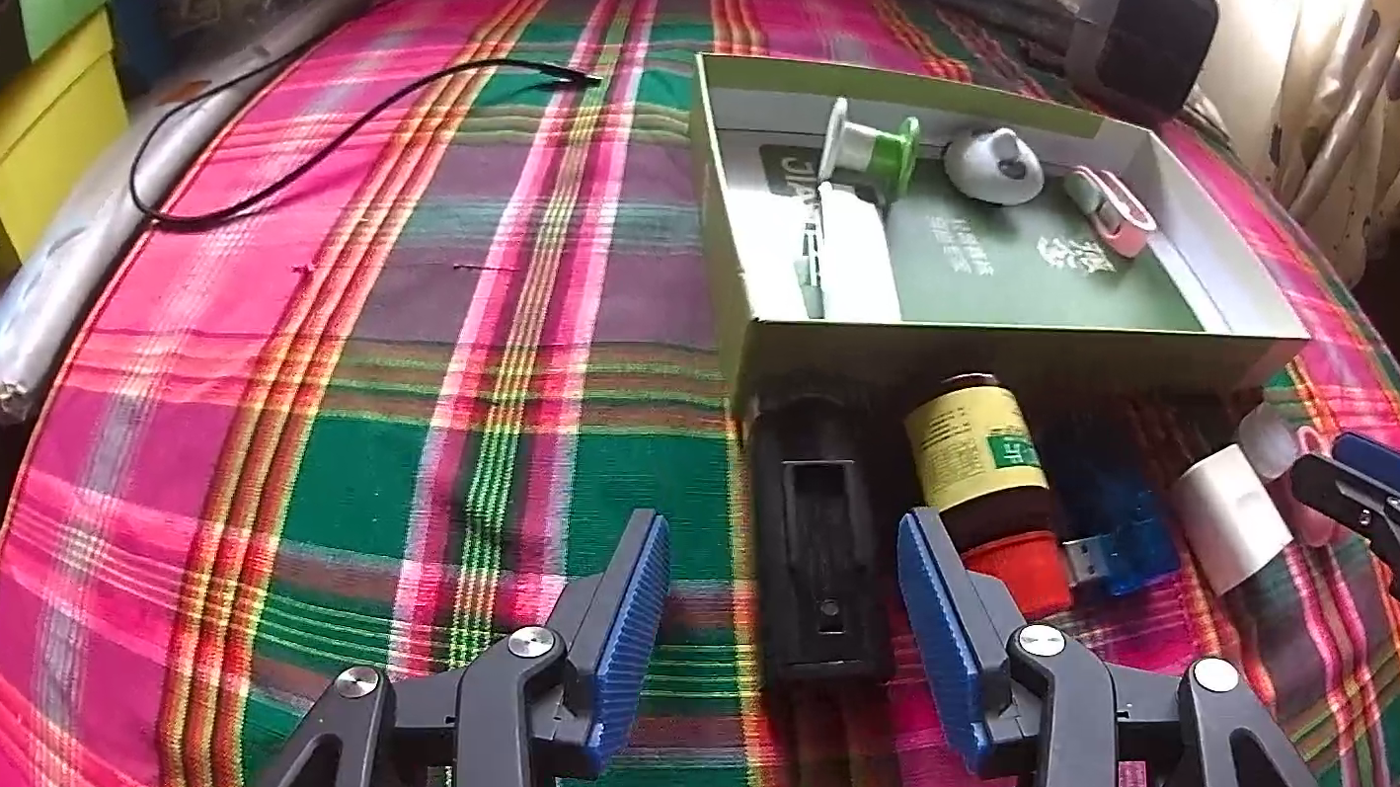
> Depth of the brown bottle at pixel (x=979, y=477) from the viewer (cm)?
12.0
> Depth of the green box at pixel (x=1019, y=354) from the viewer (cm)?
14.7
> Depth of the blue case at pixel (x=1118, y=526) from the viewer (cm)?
14.0
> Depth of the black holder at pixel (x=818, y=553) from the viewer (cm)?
11.3
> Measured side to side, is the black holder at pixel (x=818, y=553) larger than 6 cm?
no
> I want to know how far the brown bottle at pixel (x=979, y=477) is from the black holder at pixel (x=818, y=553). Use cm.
3.7
